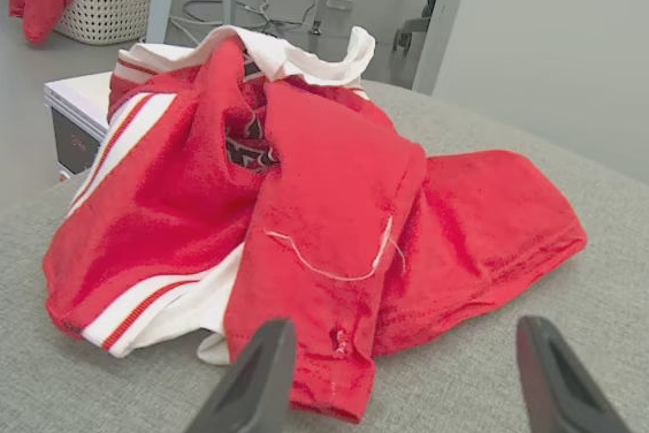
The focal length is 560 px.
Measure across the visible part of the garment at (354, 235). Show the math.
Actual span ≈ 19.0 cm
Endpoints: (106, 144), (517, 296)
Apparent span = √((517 - 106)² + (296 - 144)²) = 438 px
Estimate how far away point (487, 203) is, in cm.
27.1
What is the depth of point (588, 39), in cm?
62.0
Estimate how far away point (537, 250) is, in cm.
27.3
